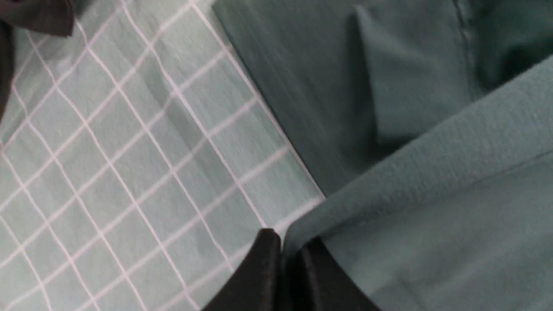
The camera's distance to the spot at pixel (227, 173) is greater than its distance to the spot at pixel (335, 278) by 193 millimeters.
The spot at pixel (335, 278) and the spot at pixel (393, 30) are 187 millimeters apart.
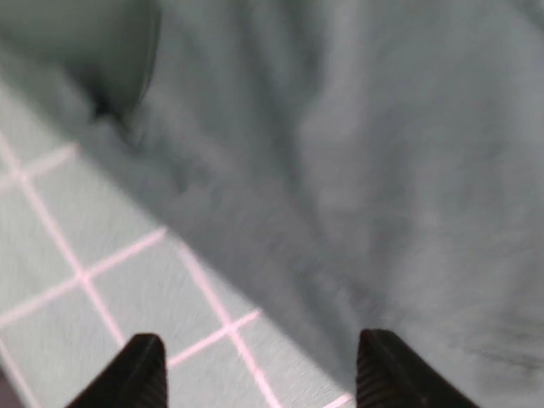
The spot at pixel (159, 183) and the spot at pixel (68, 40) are 69 millimeters apart.
